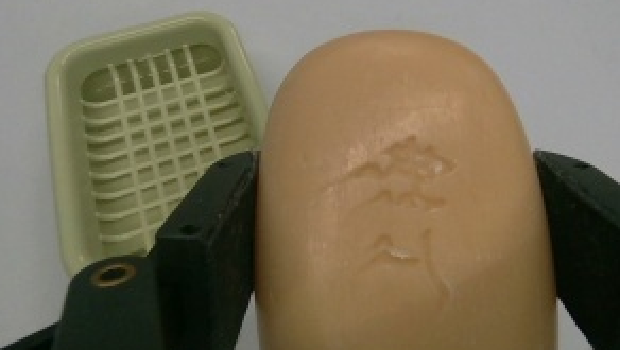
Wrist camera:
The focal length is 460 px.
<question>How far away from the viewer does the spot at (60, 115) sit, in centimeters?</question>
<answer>19.9 cm</answer>
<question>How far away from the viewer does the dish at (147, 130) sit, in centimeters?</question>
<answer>21.0 cm</answer>
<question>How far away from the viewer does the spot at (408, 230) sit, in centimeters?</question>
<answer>7.6 cm</answer>
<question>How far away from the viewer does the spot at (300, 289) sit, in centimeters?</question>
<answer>7.7 cm</answer>
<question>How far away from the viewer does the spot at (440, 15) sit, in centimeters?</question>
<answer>25.6 cm</answer>
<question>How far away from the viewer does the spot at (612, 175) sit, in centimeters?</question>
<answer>20.4 cm</answer>
